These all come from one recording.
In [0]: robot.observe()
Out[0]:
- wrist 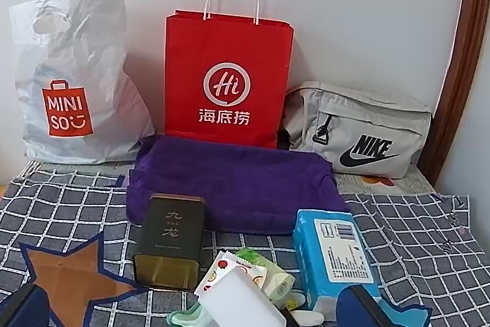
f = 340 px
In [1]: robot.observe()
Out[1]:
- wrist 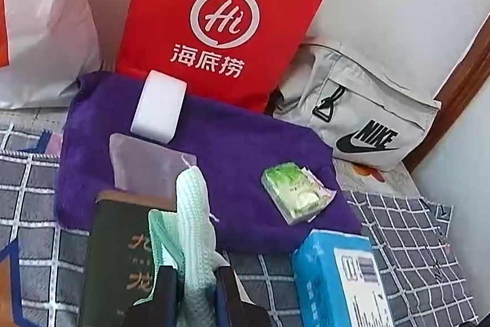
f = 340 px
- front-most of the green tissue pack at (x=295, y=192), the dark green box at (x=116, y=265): the dark green box
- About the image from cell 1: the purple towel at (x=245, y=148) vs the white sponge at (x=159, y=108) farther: the purple towel
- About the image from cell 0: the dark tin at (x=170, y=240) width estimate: 80 mm
